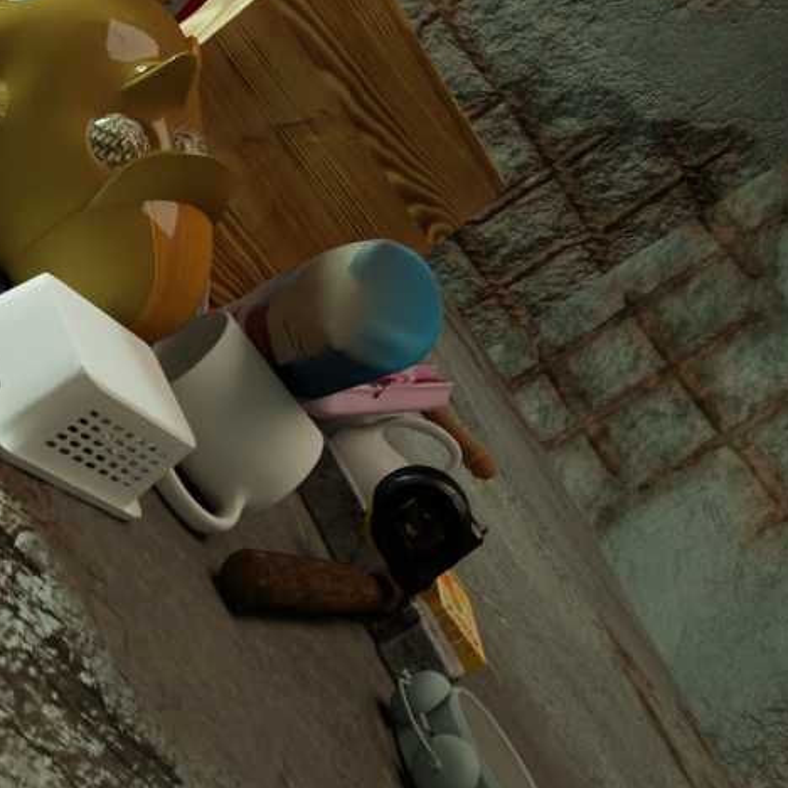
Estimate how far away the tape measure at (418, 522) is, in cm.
98.4
